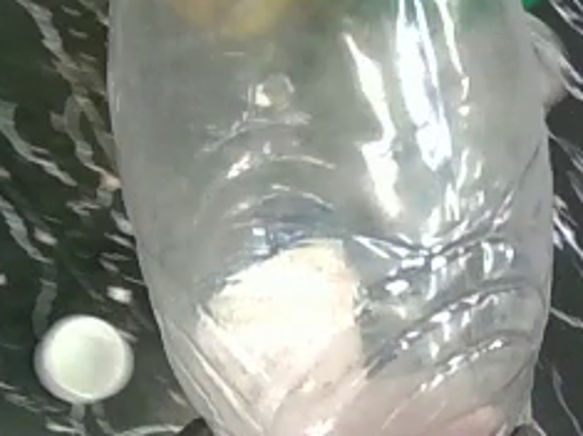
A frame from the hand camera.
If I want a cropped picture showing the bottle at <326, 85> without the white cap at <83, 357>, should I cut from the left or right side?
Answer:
Left
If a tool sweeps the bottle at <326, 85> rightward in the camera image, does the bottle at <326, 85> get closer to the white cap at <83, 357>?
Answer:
No
